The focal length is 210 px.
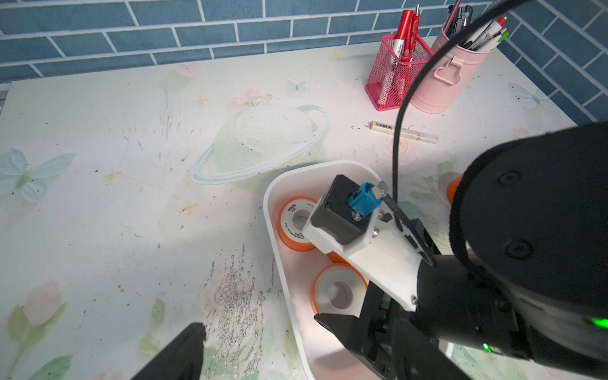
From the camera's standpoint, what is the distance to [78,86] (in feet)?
1.367

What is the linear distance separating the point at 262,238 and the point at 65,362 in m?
0.255

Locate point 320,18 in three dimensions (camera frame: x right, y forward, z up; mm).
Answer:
(54, 494, 399)

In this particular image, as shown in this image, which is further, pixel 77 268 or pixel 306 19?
pixel 306 19

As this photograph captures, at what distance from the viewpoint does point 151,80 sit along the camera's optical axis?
43.6 cm

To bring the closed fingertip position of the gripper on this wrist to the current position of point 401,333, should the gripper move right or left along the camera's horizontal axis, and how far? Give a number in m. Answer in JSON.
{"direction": "right", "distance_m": 0.041}

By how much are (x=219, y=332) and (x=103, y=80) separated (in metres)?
0.508

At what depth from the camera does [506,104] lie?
48.9 centimetres

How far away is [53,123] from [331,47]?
1.916 ft

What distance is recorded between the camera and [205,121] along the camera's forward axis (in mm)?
399

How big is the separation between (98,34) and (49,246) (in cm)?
38.7

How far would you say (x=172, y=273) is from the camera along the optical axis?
0.287 meters

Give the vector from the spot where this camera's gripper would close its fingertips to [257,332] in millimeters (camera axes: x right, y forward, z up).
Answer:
(-50, 171, -101)

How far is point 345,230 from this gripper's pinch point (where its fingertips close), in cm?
7.3

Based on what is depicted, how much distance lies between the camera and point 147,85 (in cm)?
42.9

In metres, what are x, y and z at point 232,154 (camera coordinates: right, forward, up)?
(-0.113, 0.372, 0.078)

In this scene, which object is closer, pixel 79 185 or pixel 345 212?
pixel 345 212

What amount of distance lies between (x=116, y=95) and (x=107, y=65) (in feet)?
0.361

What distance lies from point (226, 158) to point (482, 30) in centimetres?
46.1

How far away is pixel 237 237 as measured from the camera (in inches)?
12.36

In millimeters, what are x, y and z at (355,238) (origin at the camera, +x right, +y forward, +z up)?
(41, 150, -24)

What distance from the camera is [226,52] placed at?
50.0cm

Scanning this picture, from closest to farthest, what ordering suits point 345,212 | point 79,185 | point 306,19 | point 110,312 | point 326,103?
point 345,212 → point 110,312 → point 79,185 → point 326,103 → point 306,19

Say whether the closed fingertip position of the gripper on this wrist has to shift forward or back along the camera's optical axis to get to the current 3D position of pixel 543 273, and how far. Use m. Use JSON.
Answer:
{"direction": "back", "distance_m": 0.030}

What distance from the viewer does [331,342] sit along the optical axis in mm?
265

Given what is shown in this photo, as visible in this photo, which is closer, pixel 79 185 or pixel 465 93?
pixel 79 185

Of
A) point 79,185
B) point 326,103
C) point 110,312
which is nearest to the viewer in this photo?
point 110,312
